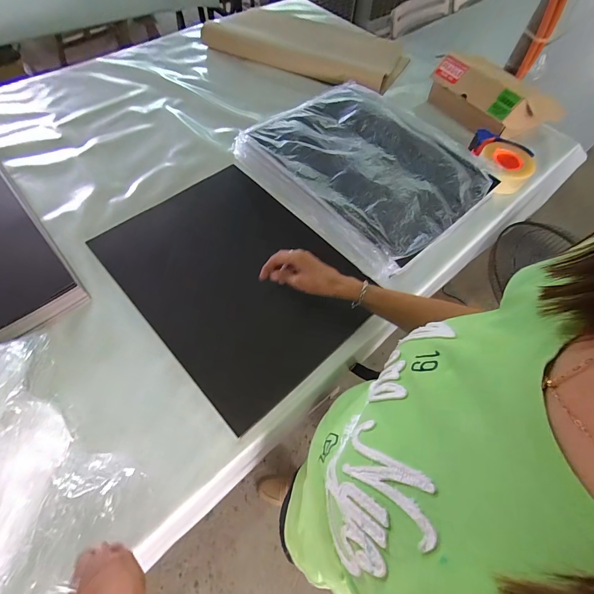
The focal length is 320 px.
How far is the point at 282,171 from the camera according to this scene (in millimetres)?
737

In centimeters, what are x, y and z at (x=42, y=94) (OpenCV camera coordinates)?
(-79.3, -62.9, 98.7)

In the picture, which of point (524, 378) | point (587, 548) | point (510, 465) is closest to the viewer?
point (587, 548)

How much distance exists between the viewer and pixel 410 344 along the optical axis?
308 mm

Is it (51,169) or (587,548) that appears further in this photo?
(51,169)

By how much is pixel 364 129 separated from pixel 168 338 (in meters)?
0.706

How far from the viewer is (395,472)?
0.219 m

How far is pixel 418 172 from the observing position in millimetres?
775

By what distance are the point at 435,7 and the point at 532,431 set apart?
231.8 centimetres

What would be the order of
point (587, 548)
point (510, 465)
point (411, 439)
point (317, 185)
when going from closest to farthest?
point (587, 548) → point (510, 465) → point (411, 439) → point (317, 185)

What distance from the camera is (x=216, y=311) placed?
617 millimetres

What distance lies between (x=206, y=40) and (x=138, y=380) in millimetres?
1177

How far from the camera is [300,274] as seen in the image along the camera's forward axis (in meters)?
0.500

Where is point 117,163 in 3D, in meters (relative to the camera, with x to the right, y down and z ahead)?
(-0.504, -0.376, 0.894)

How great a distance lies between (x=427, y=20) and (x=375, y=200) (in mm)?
1735

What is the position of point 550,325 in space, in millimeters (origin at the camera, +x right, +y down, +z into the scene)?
(165, 18, 206)

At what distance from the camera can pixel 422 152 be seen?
0.809 metres

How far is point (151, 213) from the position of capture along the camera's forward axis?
73.6 cm

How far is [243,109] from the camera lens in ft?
3.002

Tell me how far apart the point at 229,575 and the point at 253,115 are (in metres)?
1.517

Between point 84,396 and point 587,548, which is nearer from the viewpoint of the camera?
point 587,548

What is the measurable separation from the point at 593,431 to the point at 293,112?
0.932 m

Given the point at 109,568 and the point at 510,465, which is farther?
the point at 109,568
